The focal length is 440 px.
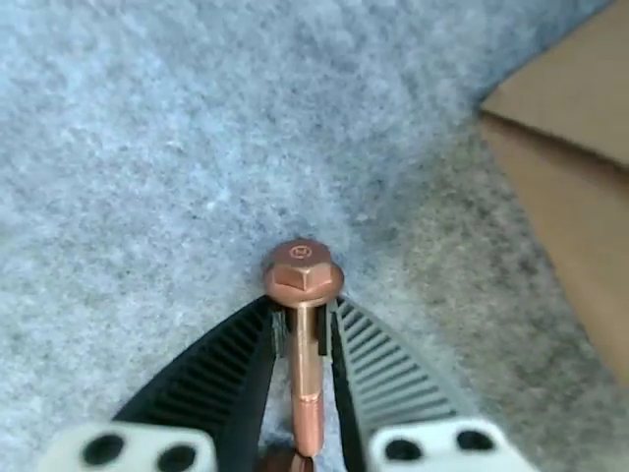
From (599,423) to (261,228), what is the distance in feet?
0.413

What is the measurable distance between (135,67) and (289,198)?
4.4 cm

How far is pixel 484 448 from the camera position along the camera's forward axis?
75mm

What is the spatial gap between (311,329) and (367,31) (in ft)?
0.238

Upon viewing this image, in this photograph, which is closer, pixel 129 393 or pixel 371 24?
pixel 371 24

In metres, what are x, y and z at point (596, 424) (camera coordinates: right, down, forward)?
(0.091, 0.061, 0.143)

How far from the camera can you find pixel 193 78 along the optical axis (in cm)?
9.7

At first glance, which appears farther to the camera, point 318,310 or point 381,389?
point 318,310

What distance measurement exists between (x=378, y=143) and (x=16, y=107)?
0.082 m

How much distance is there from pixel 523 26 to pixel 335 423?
0.120 m

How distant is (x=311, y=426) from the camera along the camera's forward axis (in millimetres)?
132

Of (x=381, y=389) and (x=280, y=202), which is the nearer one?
(x=381, y=389)

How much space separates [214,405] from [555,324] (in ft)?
0.319

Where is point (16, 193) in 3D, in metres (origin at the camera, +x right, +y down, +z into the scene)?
(-0.072, -0.010, 0.108)

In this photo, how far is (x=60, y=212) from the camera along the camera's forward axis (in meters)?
0.110

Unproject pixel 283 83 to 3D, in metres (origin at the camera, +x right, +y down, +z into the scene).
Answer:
(-0.007, -0.034, 0.098)

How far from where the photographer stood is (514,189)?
4.23 inches

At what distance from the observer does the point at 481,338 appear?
0.420 feet

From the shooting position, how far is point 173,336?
4.95 inches

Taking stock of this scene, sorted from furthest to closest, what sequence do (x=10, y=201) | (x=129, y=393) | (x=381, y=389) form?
(x=129, y=393)
(x=10, y=201)
(x=381, y=389)

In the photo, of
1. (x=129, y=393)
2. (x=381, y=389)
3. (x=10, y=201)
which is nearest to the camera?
(x=381, y=389)

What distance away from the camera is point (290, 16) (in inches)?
3.66

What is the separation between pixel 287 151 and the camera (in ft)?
0.343
